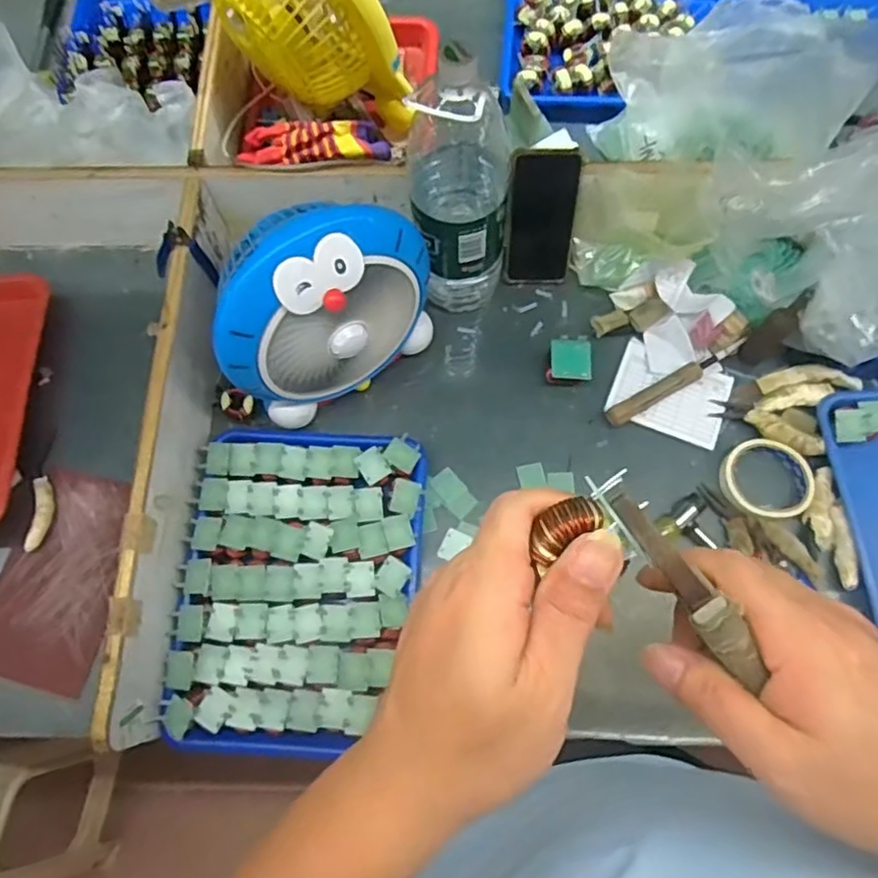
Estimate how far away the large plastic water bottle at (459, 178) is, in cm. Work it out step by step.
Opposite edges: (456, 42), (456, 312)
Physical span ≈ 28.3 cm
Span in pixels = 312 - 42 = 270 px
Focal length ≈ 640 px
Depth = focal length · physical span / span in pixels = 640 · 28.3 / 270 = 67.1 cm
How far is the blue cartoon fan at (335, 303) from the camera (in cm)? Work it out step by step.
Opposite edges: (303, 205), (303, 428)
Physical span ≈ 23.3 cm
Span in pixels = 428 - 205 = 223 px
Depth = focal length · physical span / span in pixels = 640 · 23.3 / 223 = 66.9 cm
